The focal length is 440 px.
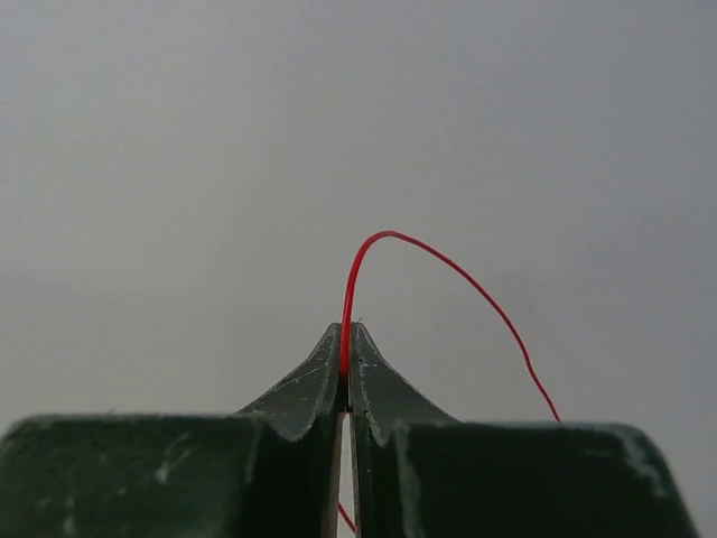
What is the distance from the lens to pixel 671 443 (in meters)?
0.262

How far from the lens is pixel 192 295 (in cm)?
25.6

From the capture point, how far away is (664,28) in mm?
166

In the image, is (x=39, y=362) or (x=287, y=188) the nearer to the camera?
(x=287, y=188)

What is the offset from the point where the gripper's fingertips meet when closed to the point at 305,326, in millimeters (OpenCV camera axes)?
(-27, 11, 107)

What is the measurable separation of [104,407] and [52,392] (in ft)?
0.133

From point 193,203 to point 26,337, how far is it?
0.174 meters

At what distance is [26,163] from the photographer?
227 mm

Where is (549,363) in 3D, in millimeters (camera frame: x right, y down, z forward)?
(107, 51, 245)

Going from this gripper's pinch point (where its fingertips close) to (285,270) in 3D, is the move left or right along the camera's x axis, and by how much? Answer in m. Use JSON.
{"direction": "left", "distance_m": 0.036}

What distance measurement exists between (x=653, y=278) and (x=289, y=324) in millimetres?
191

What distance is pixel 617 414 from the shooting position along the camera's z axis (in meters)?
0.257

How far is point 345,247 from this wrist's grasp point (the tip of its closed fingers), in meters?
0.084

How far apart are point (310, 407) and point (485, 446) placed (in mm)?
51

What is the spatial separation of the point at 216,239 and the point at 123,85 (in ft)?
0.273

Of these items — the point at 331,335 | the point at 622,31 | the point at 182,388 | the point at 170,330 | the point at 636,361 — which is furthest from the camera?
the point at 182,388

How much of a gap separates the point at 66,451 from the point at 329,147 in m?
0.185

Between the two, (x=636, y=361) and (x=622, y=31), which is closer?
(x=622, y=31)

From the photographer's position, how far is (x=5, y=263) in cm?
26.4

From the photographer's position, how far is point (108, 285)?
0.261 m

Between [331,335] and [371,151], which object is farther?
[371,151]

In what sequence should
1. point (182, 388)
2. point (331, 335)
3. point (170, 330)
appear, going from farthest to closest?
point (182, 388) > point (170, 330) > point (331, 335)

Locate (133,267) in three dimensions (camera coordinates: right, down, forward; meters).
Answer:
(-0.130, -0.003, 0.252)

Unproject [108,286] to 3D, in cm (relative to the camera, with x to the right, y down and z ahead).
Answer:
(-15.0, 0.8, 26.2)

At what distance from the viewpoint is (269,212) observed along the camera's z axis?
222 mm

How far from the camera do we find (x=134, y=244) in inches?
9.61

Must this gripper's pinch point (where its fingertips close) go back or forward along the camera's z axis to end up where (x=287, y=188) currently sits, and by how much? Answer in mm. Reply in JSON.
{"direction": "forward", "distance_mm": 66}
